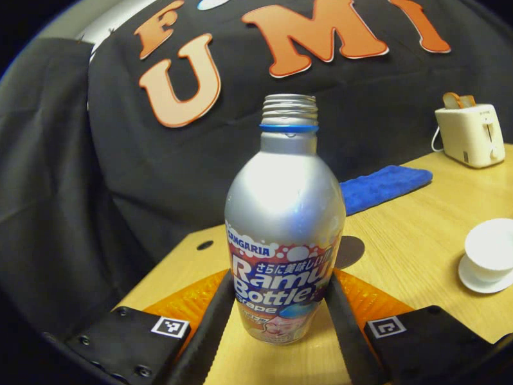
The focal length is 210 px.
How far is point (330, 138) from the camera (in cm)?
51.3
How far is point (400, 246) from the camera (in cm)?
23.9
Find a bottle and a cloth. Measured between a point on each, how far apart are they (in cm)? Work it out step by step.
Bottle: pixel (285, 213), depth ~ 8.4 cm
Cloth: pixel (393, 181), depth ~ 40.9 cm
Difference in the image plane ~ 26.2 cm
Depth difference = 40.9 - 8.4 = 32.5 cm
Distance = sqrt(difference in the image plane**2 + depth difference**2) = sqrt(26.2**2 + 32.5**2) = 41.7 cm
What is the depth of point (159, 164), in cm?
56.4
